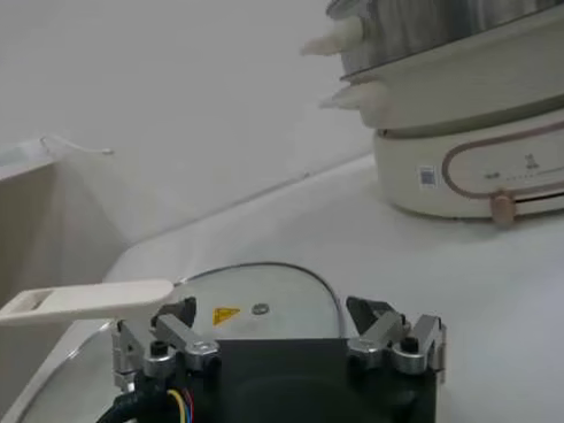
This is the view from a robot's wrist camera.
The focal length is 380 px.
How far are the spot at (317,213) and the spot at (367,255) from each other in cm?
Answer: 16.4
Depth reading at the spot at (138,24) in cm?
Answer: 60.7
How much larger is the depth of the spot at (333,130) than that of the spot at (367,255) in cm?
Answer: 32.4
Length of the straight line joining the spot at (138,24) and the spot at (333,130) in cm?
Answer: 37.9
